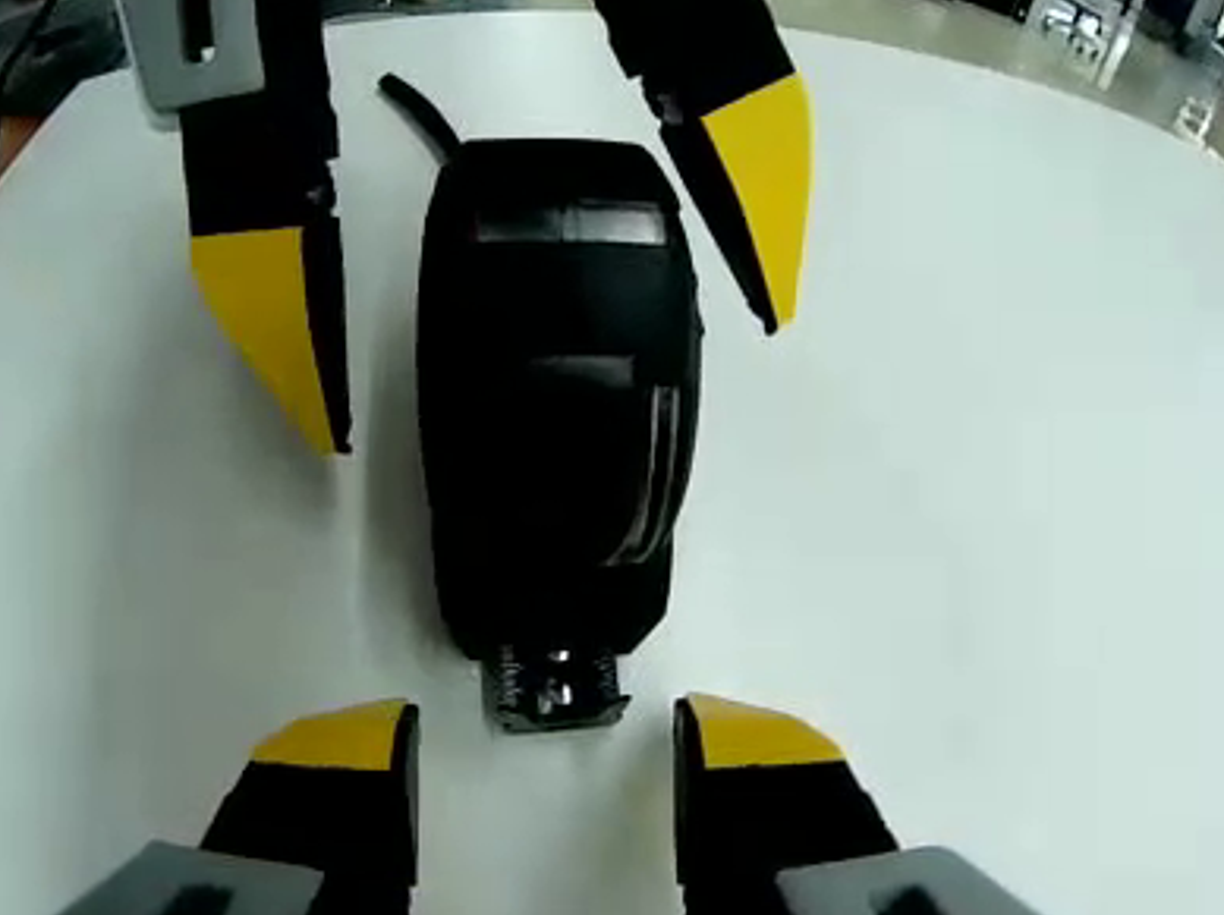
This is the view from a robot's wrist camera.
Prompt: I'd like to know the width of the tape measure at <552, 404>.
1. 9 cm 2. 2 cm 3. 20 cm 4. 4 cm
Response: 4

